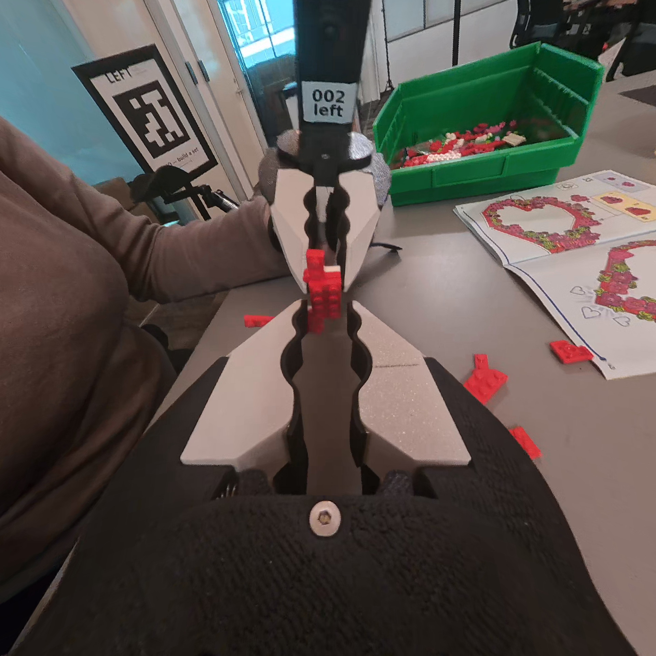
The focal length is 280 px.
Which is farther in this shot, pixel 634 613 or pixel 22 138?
pixel 22 138

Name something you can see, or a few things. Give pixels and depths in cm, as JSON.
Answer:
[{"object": "green bin", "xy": [497, 170], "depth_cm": 31.1}, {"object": "open instruction booklet", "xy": [568, 255], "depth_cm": 23.6}]

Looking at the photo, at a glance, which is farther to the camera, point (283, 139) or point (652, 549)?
point (283, 139)

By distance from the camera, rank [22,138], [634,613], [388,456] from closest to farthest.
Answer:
[388,456] < [634,613] < [22,138]

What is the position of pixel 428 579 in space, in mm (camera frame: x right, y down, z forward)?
(16, 39, 43)

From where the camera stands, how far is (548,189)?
1.042 feet

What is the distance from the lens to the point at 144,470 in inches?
2.43

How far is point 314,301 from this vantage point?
0.464 feet

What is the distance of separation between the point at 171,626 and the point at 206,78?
3.714m

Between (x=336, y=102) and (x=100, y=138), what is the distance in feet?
7.787

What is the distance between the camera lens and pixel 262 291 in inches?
12.95

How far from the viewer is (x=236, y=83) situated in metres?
3.287

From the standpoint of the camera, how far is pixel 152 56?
766 millimetres

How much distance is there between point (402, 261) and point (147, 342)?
13.25 inches

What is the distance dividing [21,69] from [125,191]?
64.4 cm

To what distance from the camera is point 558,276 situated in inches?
8.68

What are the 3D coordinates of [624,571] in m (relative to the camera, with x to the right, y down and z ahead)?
(0.121, 0.100, 0.113)

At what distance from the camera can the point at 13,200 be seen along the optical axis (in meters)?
0.238
